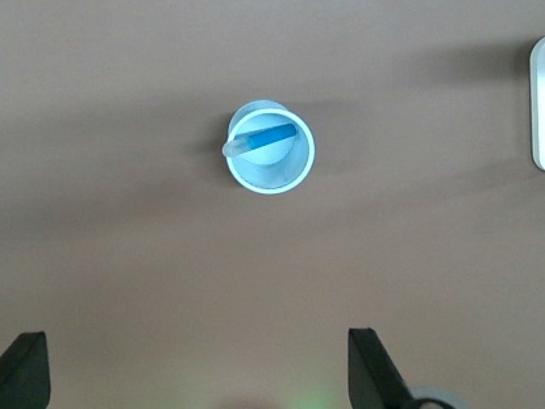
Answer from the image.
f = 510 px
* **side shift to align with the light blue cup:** Right 0.059 meters.
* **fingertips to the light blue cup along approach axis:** 0.415 meters.
